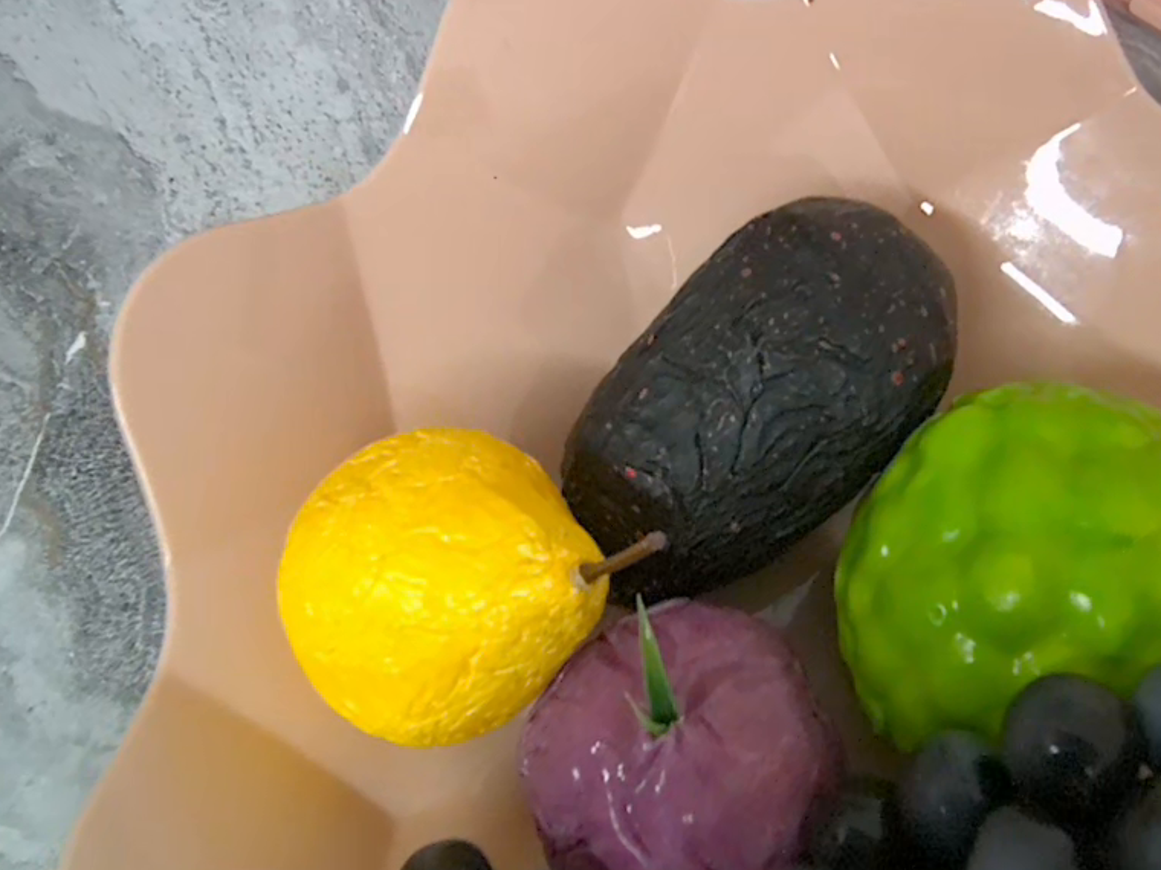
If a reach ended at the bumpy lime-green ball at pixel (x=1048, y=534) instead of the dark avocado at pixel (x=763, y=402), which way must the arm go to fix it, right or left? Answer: left
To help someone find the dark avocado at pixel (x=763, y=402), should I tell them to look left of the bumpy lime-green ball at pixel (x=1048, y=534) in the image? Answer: yes
